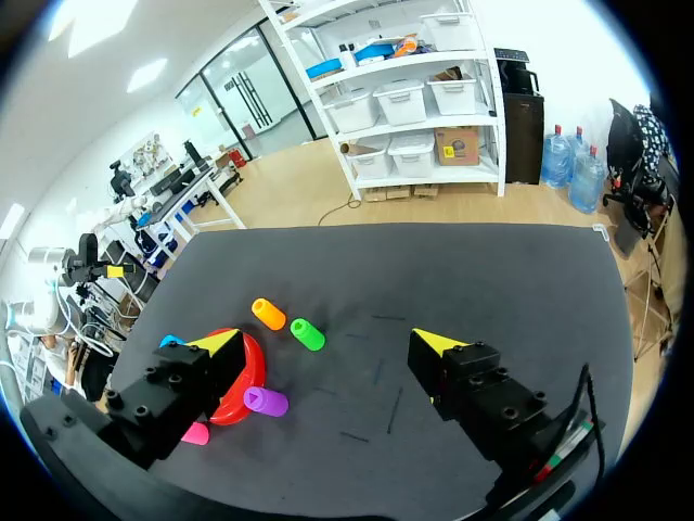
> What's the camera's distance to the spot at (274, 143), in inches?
approx. 146.0 inches
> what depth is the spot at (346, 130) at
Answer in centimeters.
approx. 132.0 centimeters
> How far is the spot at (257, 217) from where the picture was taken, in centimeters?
approx. 227.8 centimeters
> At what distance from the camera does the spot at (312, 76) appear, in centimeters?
approx. 109.3 centimeters
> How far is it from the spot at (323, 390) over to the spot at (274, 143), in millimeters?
approx. 4204 millimeters
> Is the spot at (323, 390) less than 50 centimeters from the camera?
yes
